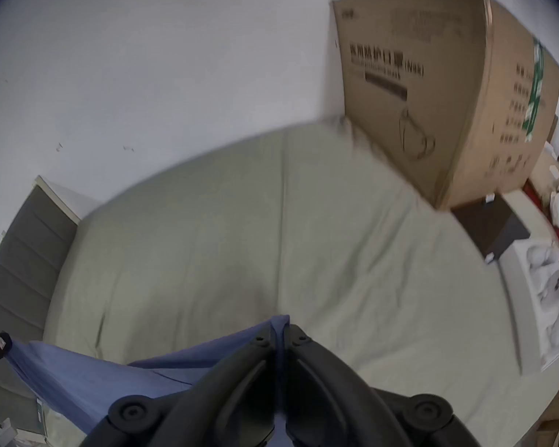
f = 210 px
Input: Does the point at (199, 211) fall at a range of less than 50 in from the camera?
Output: Yes
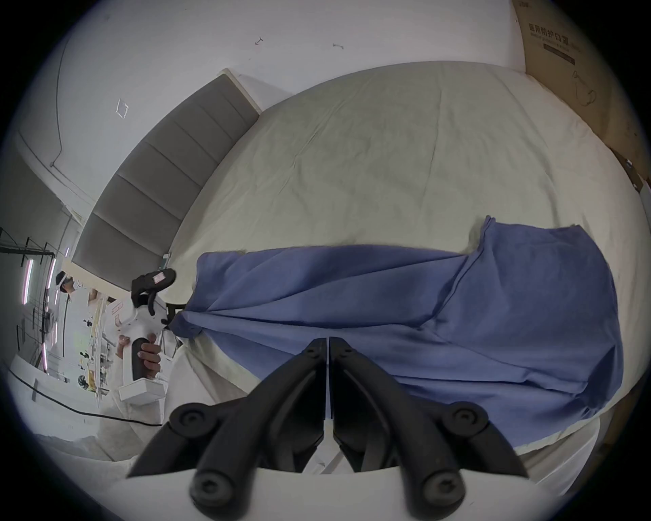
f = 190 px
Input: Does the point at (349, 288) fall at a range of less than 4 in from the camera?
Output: No
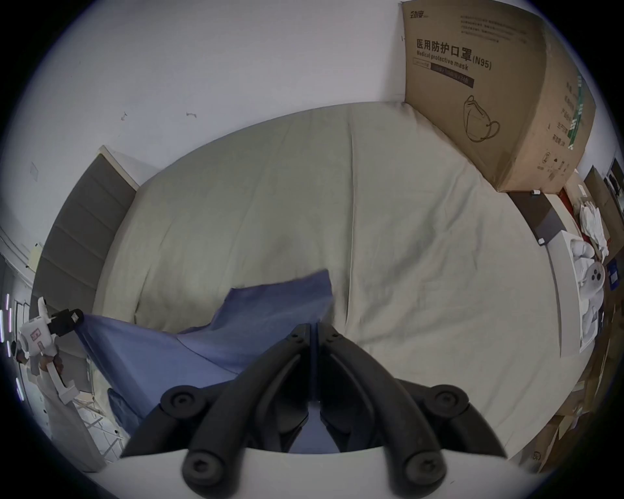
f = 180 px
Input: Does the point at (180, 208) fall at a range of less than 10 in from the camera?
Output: No
